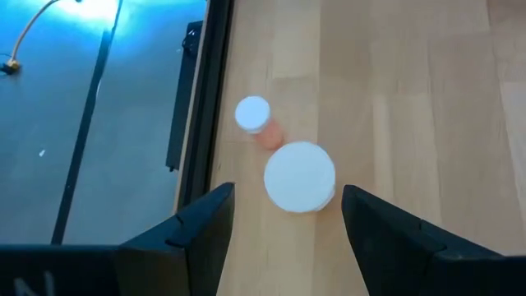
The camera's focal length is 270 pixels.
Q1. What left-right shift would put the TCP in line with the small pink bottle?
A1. left: 18 mm

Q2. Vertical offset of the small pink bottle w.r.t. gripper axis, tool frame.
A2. up: 12 mm

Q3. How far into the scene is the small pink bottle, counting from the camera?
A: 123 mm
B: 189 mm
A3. B: 189 mm

